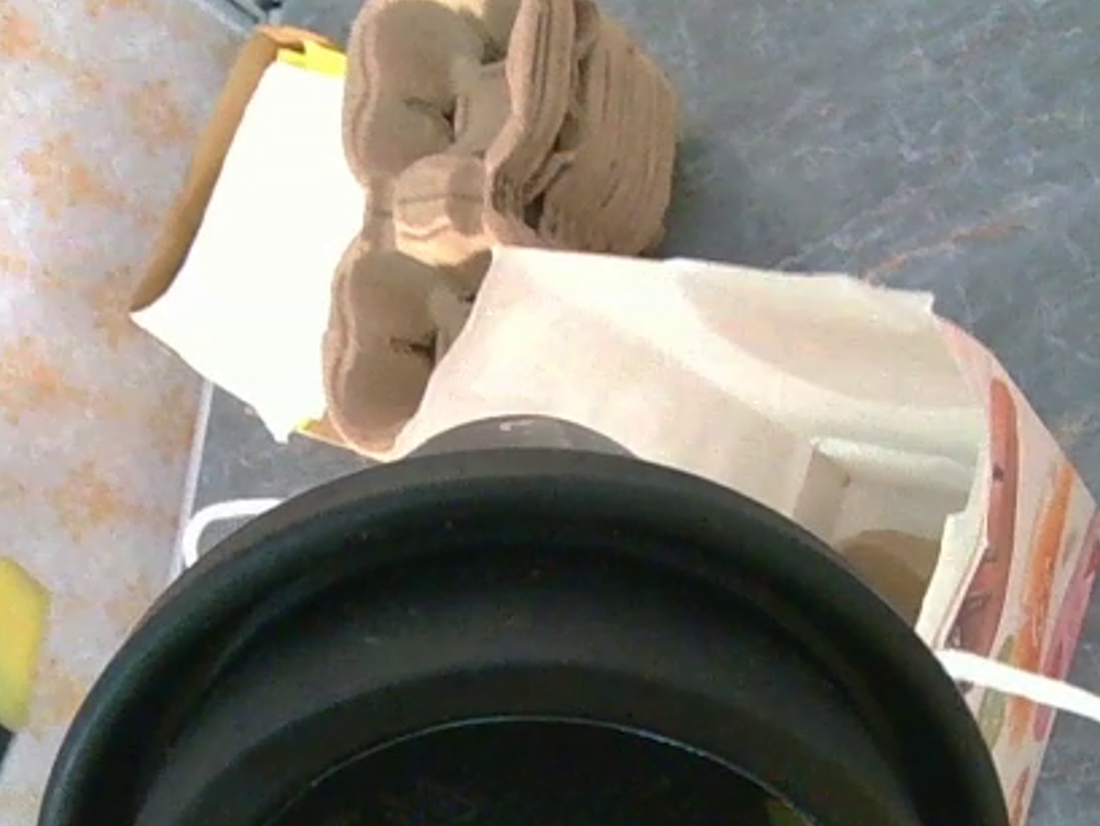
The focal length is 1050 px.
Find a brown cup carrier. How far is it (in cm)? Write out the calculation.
Pixel: (466, 22)
Edge pixels: (366, 188), (664, 211)
Apparent size = √((664 − 366)² + (211 − 188)²) = 299 px
Physical size ≈ 13.9 cm
Depth = focal length × physical size ÷ apparent size = 1050 × 13.9 ÷ 299 = 48.8 cm
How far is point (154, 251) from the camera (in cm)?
76.8
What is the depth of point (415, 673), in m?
0.072
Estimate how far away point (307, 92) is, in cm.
65.5
